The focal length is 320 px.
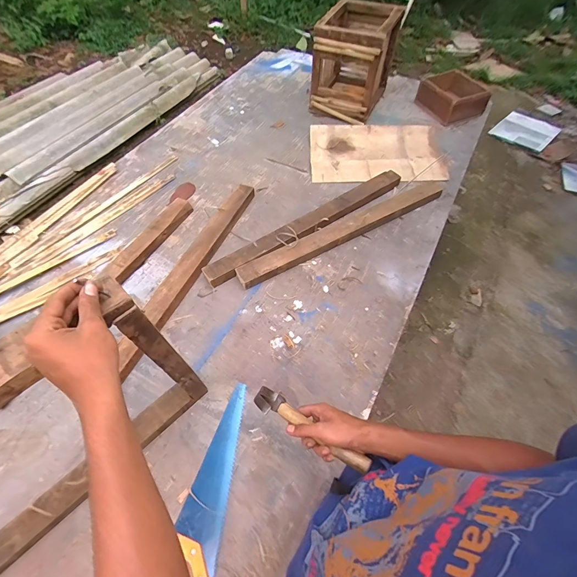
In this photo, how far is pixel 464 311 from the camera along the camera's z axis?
1699 millimetres

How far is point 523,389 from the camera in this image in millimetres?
1456

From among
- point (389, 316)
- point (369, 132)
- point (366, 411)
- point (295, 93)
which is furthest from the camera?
point (295, 93)

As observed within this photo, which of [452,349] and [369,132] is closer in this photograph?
[369,132]

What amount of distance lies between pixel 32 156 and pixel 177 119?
1531 mm

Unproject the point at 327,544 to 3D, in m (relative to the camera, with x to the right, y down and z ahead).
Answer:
(0.042, 0.274, 0.346)

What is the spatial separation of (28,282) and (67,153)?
1779 millimetres

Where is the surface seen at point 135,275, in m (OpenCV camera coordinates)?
(-0.463, -0.040, 0.965)

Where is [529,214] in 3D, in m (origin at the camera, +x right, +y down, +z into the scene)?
(1.502, -0.462, 2.041)

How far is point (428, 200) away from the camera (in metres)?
1.112

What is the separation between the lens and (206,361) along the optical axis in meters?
0.820

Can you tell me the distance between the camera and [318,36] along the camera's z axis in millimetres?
1209

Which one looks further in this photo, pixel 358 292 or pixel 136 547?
pixel 358 292

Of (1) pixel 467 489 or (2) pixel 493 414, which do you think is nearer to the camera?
(1) pixel 467 489

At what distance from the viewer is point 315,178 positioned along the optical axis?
118.5cm

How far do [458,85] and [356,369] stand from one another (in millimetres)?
1293

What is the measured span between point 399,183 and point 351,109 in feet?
1.411

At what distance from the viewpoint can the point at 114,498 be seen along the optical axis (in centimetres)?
28.2

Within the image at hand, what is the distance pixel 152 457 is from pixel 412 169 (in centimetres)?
119.8

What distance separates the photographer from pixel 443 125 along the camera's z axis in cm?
139.0

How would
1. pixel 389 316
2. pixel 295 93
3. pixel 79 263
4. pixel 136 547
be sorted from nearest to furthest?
pixel 136 547, pixel 389 316, pixel 79 263, pixel 295 93

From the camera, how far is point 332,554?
0.321 metres

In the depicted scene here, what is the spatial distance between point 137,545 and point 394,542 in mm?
226
